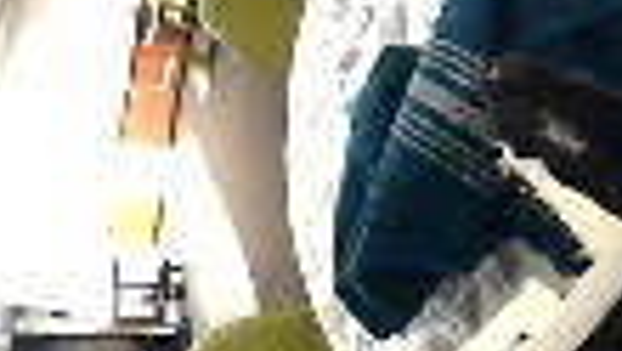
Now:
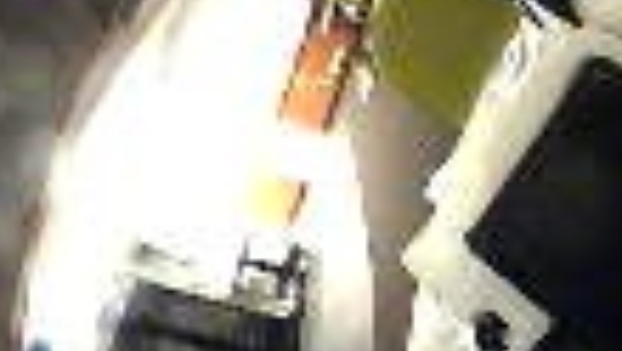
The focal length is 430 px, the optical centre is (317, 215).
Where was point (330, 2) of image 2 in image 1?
[155, 15]
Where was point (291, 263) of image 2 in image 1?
[165, 281]
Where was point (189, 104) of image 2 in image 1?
[27, 140]
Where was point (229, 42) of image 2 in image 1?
[58, 69]
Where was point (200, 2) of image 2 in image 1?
[23, 36]
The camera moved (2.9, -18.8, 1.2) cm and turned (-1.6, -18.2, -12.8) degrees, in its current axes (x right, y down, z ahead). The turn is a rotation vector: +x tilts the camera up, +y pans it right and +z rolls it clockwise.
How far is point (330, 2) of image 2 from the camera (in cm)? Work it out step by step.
Same point in image 1: (155, 15)
Lens distortion: too large to triangulate
Depth ≈ 491.6 cm
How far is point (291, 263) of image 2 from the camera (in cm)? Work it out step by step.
Same point in image 1: (165, 281)
Lens distortion: small
Without the rotation = (165, 281) rotated by (1.6, 18.2, 12.8) degrees = (298, 247)
Shift in y = 247 − 263 = -16 px
Pixels from centre = 247 − 215 = 32 px
Depth = (focal length × move down − pixels from centre × move ahead) ÷ shift = (430 × (-18.8) − 32 × 1.2) ÷ (-16) = (-8084 − 38.4) ÷ (-16) = -8122.4 ÷ (-16) = 507.6 cm
